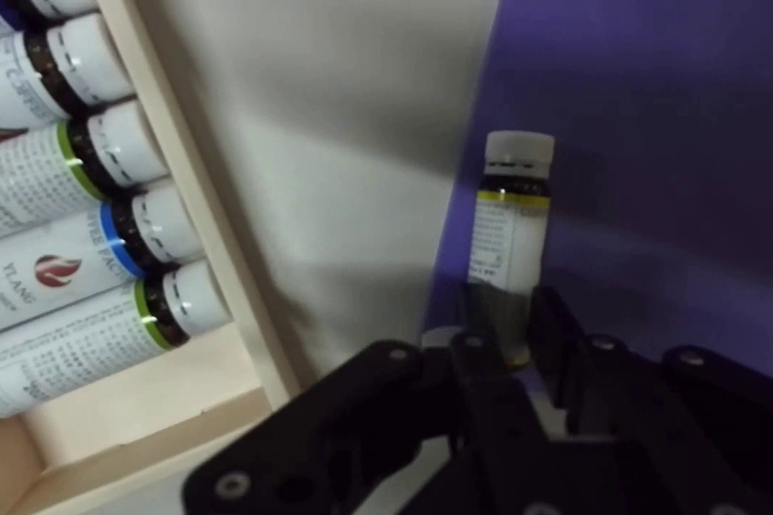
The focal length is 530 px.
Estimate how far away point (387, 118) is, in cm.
18.0
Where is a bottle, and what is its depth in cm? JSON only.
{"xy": [30, 78], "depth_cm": 13.7}
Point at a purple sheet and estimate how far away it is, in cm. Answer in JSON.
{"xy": [701, 98], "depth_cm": 19.9}
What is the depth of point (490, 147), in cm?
16.8
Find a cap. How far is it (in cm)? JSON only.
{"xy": [194, 298], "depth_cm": 15.4}
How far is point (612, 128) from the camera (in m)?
0.20
